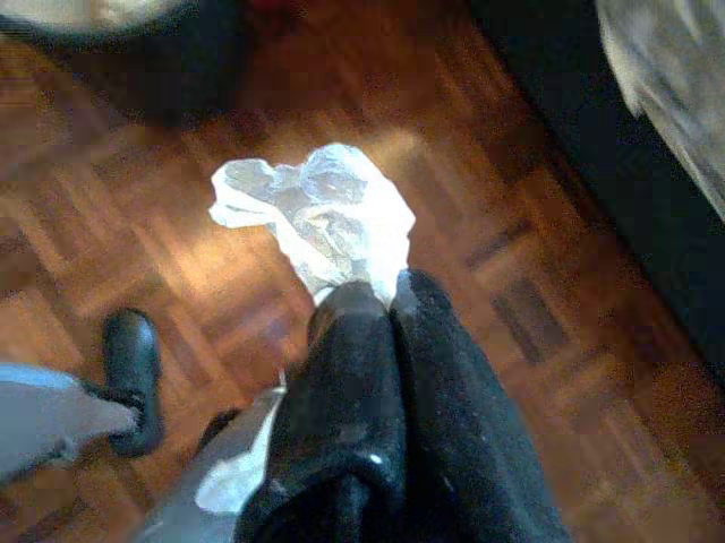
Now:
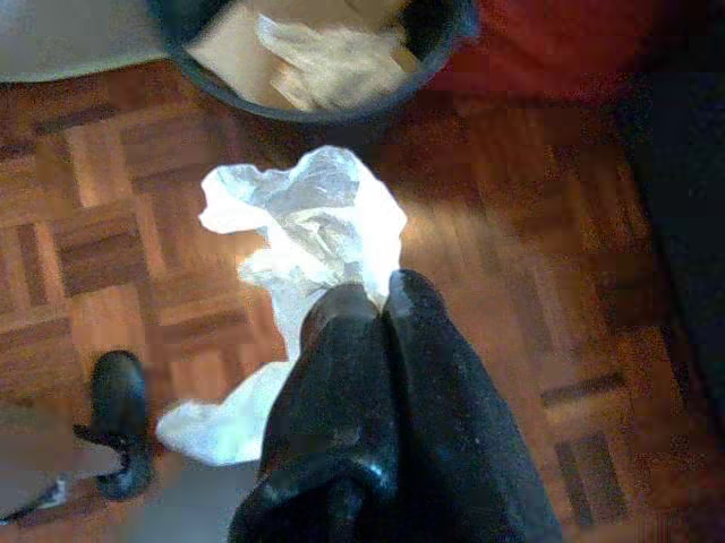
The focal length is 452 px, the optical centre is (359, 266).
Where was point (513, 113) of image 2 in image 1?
[358, 7]
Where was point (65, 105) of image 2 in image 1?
out of view
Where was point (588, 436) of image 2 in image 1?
[516, 284]
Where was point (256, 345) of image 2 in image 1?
[183, 305]
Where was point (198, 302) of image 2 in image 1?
[111, 281]
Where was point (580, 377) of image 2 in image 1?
[493, 234]
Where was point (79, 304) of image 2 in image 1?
out of view
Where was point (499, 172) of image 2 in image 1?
[362, 68]
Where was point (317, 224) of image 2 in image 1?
moved
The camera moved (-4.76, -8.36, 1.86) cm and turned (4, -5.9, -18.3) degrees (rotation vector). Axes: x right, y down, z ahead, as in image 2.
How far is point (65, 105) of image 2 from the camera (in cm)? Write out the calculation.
Match in image 1: out of view, so can't triangulate
Depth ≈ 64.7 cm
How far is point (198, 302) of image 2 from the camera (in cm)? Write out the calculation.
Match in image 1: (111, 281)
Lens distortion: small
Without the rotation = (111, 281) rotated by (-4, 5.9, 18.3) degrees = (171, 243)
Disparity in y = 243 − 302 = -59 px
Pixels from centre = 243 − 266 = -23 px
Depth = (focal length × move down − pixels from centre × move ahead) / disparity = (452 × (-8.36) − (-23) × 1.86) / (-59) = (-3778.72 − (-42.78)) / (-59) = -3735.94 / (-59) = 63.3 cm
